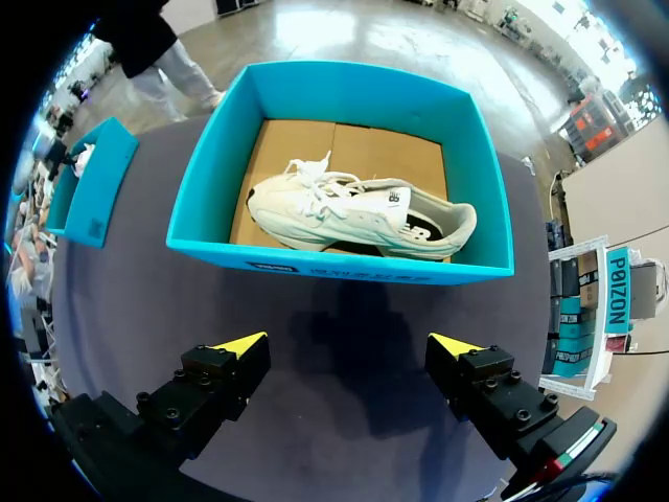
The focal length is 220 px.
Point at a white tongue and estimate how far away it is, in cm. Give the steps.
Location: (389, 201)
Endpoints: (351, 198), (407, 209)
Size in the image = √((407 − 351)² + (209 − 198)²) = 57 px
Real size ≈ 5.8 cm
Depth = focal length × real size ÷ size in the image = 220 × 5.8 ÷ 57 = 22.4 cm
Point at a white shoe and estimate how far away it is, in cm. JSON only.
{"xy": [309, 208], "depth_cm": 23.5}
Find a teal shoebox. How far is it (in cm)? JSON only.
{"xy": [330, 91], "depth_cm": 28.7}
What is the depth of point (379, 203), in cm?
21.8
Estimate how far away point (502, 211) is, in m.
0.21
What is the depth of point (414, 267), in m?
0.18
